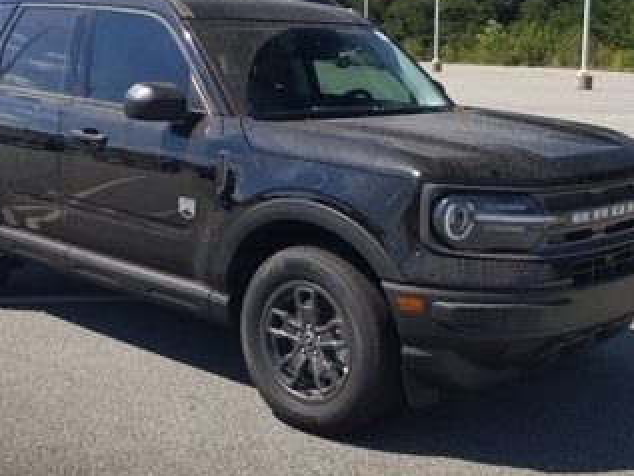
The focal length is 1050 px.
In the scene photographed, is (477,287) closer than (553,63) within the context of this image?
Yes

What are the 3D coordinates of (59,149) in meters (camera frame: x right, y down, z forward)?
(-1.34, -0.46, 5.51)

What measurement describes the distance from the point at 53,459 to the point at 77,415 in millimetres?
493

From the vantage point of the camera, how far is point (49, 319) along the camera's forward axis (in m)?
6.25

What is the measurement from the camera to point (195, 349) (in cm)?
573

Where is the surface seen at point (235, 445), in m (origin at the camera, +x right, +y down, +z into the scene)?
(-0.34, 0.86, 4.38)

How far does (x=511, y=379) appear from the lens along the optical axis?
4.26 meters

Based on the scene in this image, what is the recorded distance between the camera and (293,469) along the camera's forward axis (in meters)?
4.14

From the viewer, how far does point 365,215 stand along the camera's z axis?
4.17 metres

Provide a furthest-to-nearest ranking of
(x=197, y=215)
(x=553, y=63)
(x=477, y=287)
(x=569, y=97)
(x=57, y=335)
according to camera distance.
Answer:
(x=553, y=63) > (x=569, y=97) > (x=57, y=335) > (x=197, y=215) > (x=477, y=287)

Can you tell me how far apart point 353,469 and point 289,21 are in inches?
95.4

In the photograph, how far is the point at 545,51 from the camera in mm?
61152

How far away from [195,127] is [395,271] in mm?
1296

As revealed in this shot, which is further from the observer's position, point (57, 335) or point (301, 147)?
point (57, 335)

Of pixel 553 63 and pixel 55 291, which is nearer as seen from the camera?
pixel 55 291

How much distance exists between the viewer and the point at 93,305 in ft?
21.8

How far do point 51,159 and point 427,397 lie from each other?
2512 mm

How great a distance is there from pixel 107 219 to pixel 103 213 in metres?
0.04

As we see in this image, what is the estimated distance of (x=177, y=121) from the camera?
481 cm

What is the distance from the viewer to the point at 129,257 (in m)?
5.20

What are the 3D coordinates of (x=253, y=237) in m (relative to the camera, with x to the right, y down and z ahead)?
(-0.28, 0.00, 4.59)

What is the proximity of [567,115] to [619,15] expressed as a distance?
4910cm

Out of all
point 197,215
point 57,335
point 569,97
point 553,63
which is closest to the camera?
point 197,215
